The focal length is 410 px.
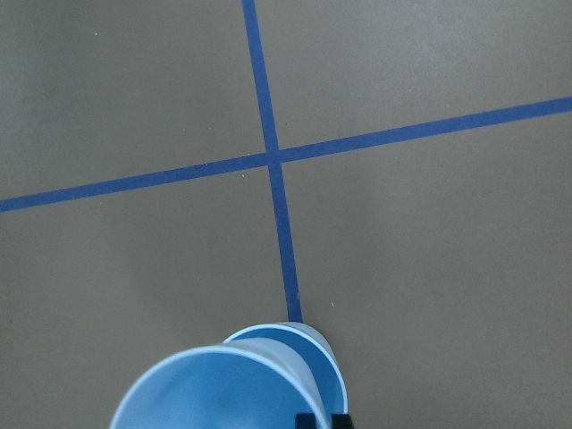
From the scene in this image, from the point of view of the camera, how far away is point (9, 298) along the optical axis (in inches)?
12.97

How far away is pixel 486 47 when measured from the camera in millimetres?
294

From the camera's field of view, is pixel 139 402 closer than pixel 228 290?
Yes

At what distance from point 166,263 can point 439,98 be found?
23.4 cm

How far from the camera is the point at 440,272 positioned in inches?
11.12

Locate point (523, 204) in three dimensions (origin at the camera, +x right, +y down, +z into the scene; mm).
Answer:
(161, -6, 279)

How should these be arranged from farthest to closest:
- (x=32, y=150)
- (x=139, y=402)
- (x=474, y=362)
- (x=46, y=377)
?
1. (x=32, y=150)
2. (x=46, y=377)
3. (x=474, y=362)
4. (x=139, y=402)

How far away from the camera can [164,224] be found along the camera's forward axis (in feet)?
1.038

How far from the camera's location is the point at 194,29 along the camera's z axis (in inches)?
12.99

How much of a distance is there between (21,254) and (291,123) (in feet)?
0.789

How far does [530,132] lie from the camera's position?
0.930ft

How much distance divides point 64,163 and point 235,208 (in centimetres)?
14.9

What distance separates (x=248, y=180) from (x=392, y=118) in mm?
115

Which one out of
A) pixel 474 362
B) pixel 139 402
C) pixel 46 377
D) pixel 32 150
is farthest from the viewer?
pixel 32 150

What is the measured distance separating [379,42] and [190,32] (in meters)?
0.149

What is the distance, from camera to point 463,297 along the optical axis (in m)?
0.278

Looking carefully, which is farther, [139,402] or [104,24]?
[104,24]

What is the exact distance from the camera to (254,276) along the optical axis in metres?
0.301

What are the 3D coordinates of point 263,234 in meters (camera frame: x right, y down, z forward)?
(-0.017, 0.016, 0.304)

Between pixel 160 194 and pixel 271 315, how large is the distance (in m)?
0.126

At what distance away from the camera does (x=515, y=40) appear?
29.1cm

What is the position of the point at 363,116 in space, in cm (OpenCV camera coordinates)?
(5.6, -7.1, 30.2)
